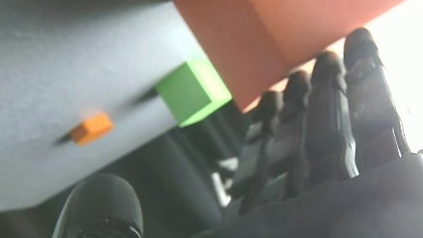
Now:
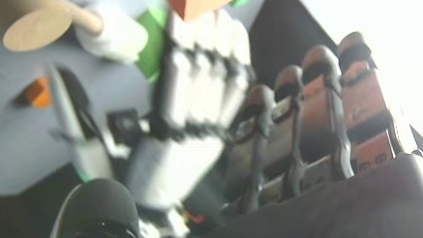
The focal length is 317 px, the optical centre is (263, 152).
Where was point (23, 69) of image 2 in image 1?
[75, 117]
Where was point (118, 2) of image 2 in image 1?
[167, 61]
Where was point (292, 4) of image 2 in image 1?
hidden
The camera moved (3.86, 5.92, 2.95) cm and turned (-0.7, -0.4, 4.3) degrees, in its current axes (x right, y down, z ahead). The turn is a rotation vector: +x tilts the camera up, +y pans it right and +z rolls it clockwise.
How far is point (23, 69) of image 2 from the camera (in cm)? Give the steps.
Same point in image 1: (75, 117)
Lens distortion: small
With the camera's turn undone = (75, 117) rotated by (0.7, 0.4, -4.3) degrees = (76, 127)
Parallax in y = 127 - 69 = 58 px
Pixels from centre = 127 - 152 = -25 px
Depth = (focal length * move down - pixels from centre * move ahead) / parallax = (317 * 5.92 - (-25) * 2.95) / 58 = (1876.64 - (-73.75)) / 58 = 1950.39 / 58 = 33.6 cm
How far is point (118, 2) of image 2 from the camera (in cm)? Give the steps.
Same point in image 1: (167, 61)
Lens distortion: small
With the camera's turn undone = (167, 61) rotated by (0.7, 0.4, -4.3) degrees = (162, 64)
Parallax in y = 64 - 2 = 62 px
Pixels from centre = 64 - 152 = -88 px
Depth = (focal length * move down - pixels from centre * move ahead) / parallax = (317 * 5.92 - (-88) * 2.95) / 62 = (1876.64 - (-259.6)) / 62 = 2136.24 / 62 = 34.5 cm
